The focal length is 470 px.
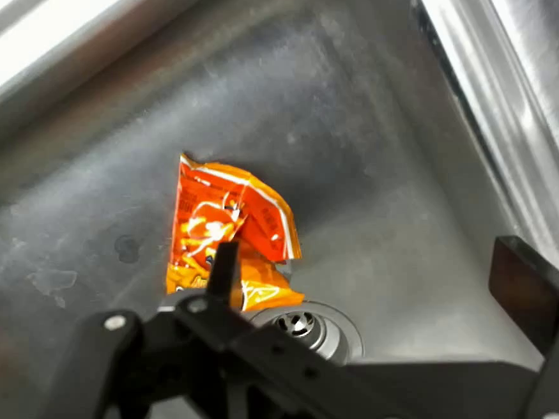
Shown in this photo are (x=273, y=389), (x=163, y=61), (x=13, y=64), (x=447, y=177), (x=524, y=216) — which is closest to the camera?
(x=273, y=389)

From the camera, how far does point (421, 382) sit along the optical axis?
3.49 inches

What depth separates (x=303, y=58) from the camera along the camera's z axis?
31.1 centimetres

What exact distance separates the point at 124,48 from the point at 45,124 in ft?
0.324

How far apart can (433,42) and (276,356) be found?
15.8 cm

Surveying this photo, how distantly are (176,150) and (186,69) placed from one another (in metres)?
0.058

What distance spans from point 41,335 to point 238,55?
10.85 inches

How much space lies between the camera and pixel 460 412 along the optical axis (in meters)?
0.081

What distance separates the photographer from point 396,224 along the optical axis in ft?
1.190

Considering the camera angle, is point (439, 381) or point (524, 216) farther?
point (524, 216)

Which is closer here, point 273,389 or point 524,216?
point 273,389

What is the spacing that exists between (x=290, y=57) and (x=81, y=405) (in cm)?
26.8

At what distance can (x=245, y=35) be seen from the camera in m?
0.301

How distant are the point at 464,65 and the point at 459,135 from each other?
43 millimetres

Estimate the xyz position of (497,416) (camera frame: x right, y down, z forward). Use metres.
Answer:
(0.037, 0.035, 0.080)

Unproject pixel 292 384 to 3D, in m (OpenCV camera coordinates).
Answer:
(0.002, 0.030, 0.081)

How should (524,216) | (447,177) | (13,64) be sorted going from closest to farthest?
(13,64)
(524,216)
(447,177)

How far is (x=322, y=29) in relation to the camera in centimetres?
30.1

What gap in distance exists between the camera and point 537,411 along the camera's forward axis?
72 millimetres

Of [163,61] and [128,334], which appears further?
[163,61]

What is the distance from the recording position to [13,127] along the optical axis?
286 mm

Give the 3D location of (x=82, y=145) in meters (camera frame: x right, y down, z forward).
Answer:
(-0.139, -0.045, 0.326)

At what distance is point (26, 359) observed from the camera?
382 mm
